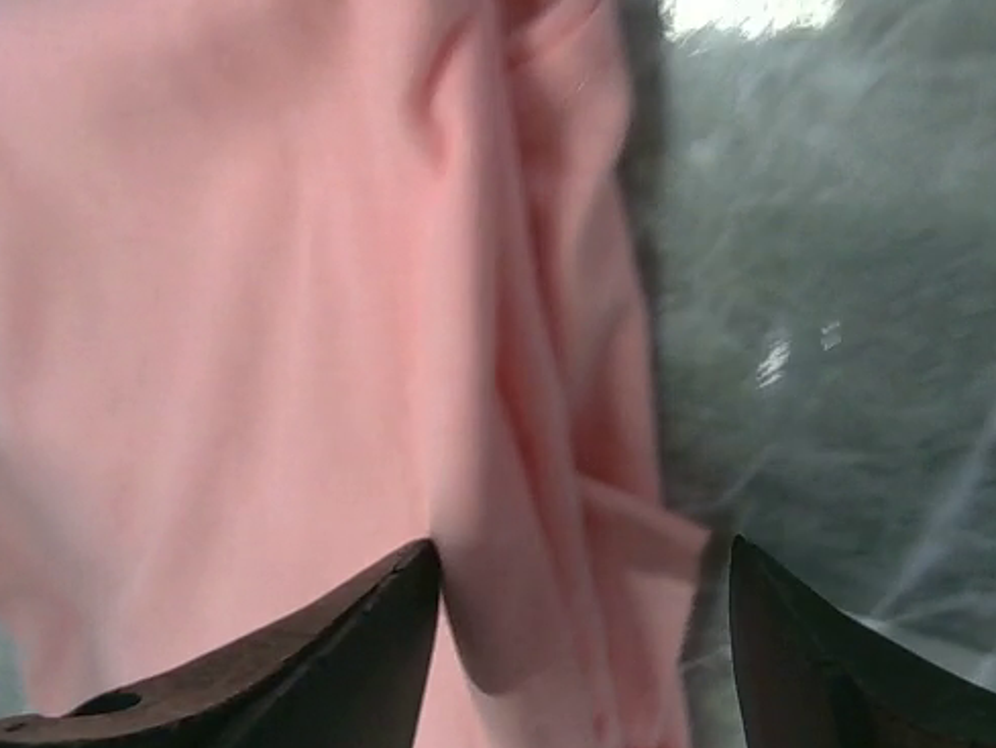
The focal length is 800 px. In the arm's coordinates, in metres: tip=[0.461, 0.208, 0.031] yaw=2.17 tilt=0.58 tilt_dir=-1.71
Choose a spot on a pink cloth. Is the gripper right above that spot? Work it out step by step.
Pink cloth: at (292, 300)
Spot straight below the gripper: (580, 560)
Offset right in the picture ≈ -0.052 m
Offset up in the picture ≈ 0.045 m
Picture right, in the arm's axes = (cos(yaw), sin(yaw)) = (cos(2.17), sin(2.17)) = (-0.564, 0.826)
Picture up, in the arm's axes = (-sin(yaw), cos(yaw)) = (-0.826, -0.564)
Move = offset right · picture right + offset up · picture up = -0.052 · (-0.564, 0.826) + 0.045 · (-0.826, -0.564) = (-0.008, -0.068) m
Goal = tip + move = (0.461, 0.208) + (-0.008, -0.068) = (0.453, 0.140) m
Distance to move = √((-0.008)² + (-0.068)²) = 0.068 m
Lined up (within 0.02 m)? 0.068 ≥ 0.02, so no
